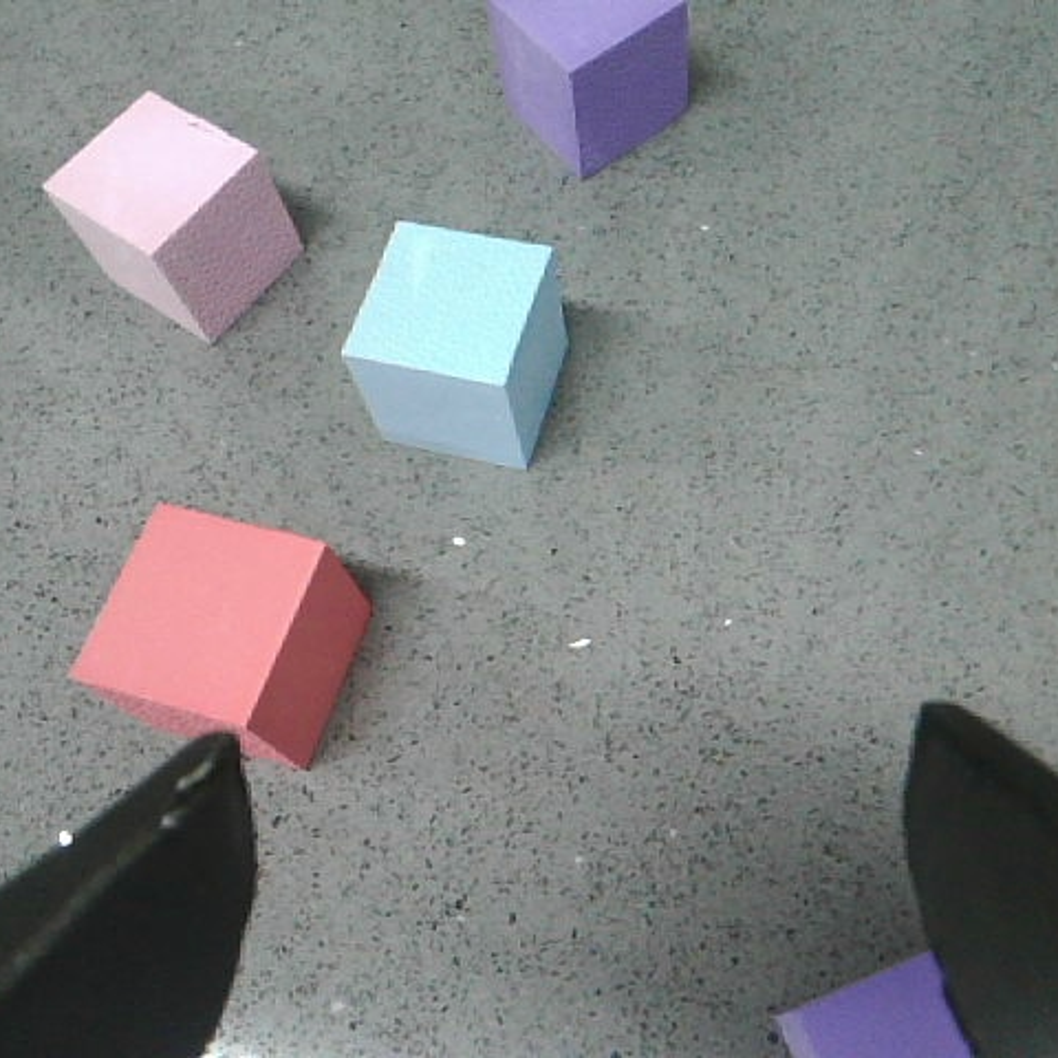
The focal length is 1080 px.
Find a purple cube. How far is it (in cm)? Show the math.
Position in the image: (591, 67)
Edge pixels: (505, 88), (688, 88)
Apparent span = 688 - 505 = 183 px
True span ~ 8.0 cm
Depth = focal length * true span / apparent span = 1080 * 8.0 / 183 = 47.2 cm
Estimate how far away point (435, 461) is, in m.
0.421
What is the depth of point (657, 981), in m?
0.335
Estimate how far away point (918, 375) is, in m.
0.422
